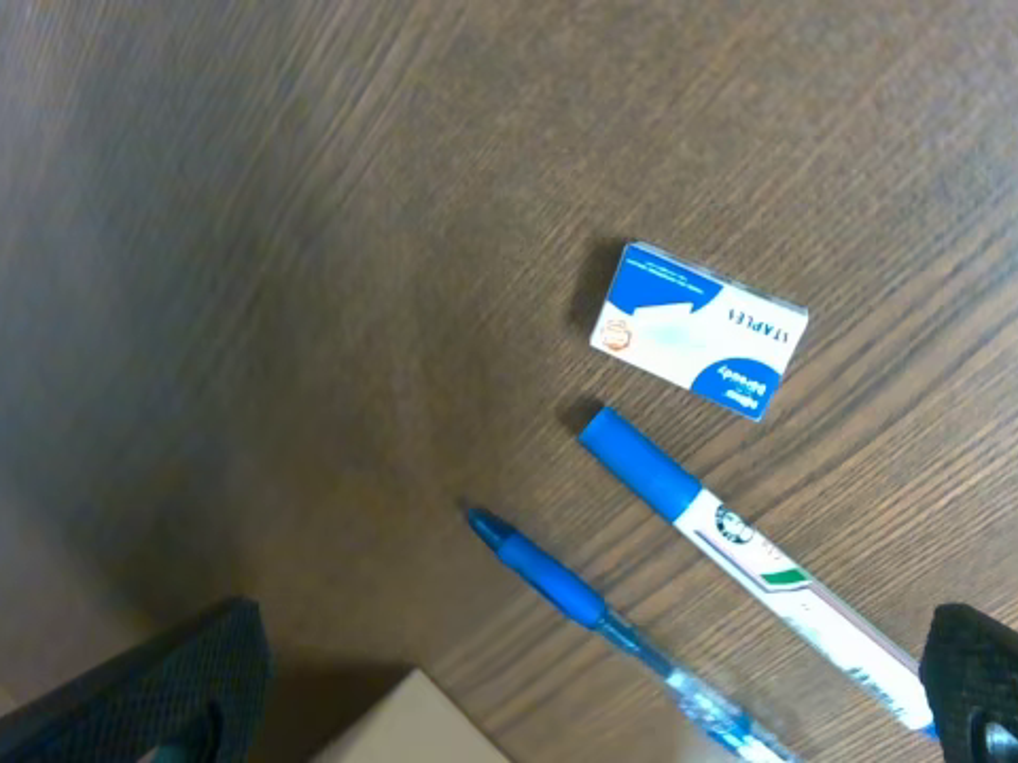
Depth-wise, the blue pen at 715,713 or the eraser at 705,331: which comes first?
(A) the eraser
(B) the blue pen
(A) the eraser
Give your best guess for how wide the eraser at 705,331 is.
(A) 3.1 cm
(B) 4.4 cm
(A) 3.1 cm
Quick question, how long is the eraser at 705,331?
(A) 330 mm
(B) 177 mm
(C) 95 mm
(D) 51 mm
(D) 51 mm
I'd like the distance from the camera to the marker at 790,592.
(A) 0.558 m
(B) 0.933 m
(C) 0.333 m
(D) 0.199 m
(D) 0.199 m
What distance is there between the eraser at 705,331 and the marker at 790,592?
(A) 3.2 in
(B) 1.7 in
(A) 3.2 in
